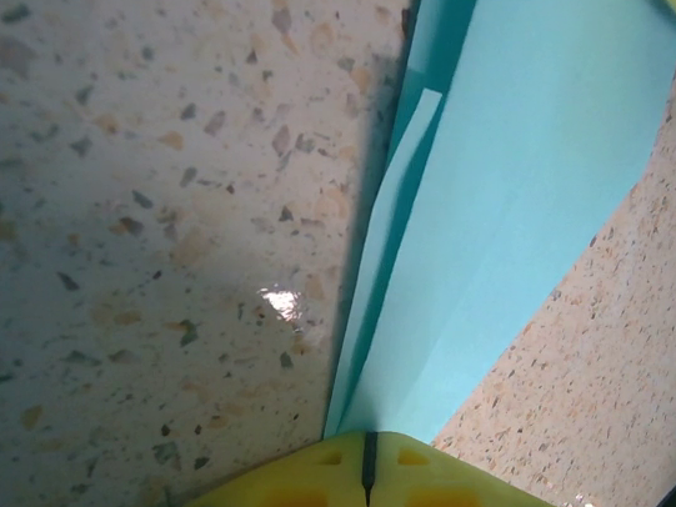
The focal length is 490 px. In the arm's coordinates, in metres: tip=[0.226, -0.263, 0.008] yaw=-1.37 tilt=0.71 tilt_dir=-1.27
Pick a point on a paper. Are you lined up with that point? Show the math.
Paper: pixel (555, 100)
Going straight down, the gripper lands at: (361, 452)
Gap right in the picture ≈ 0.050 m
Gap up in the picture ≈ 0.063 m
Picture right, in the arm's axes = (cos(yaw), sin(yaw)) = (cos(-1.37), sin(-1.37)) = (0.199, -0.980)
Picture up, in the arm's axes = (-sin(yaw), cos(yaw)) = (0.980, 0.199)
Move = gap right * picture right + gap up * picture up = 0.050 * (0.199, -0.980) + 0.063 * (0.980, 0.199) = (0.072, -0.036) m
New position = tip + move = (0.226, -0.263) + (0.072, -0.036) = (0.298, -0.299) m
Length of the move = sqrt(0.072^2 + (-0.036)^2) = 0.080 m
Lined up (within 0.02 m)? 0.080 >= 0.02, so no
